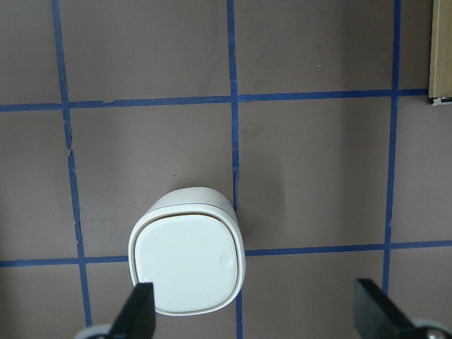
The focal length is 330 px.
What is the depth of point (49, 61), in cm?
45.0
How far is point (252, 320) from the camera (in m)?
0.526
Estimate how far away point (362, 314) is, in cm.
13.6
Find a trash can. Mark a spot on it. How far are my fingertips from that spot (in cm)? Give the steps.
Where the fingertips would meet: at (252, 290), depth ≈ 16.0 cm
Trash can: at (188, 260), depth ≈ 36.0 cm
Ahead = object depth - fingertip depth = 36.0 - 16.0 = 20.0 cm
Right of the fingertips ≈ -5.7 cm
Down from the fingertips ≈ 4.3 cm
Distance = √(ahead² + right² + down²) = √(20.0² + (-5.7)² + 4.3²) = 21.2 cm
